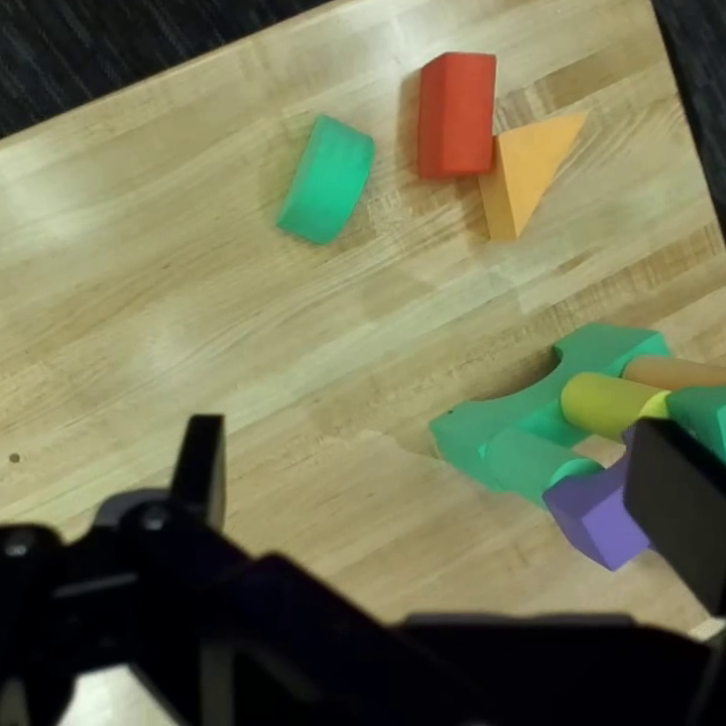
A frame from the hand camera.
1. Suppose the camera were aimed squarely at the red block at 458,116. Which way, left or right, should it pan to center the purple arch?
right
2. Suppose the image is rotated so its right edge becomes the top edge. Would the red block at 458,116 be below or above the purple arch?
below
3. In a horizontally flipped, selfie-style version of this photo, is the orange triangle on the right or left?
left
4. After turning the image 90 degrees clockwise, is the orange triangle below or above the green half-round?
below
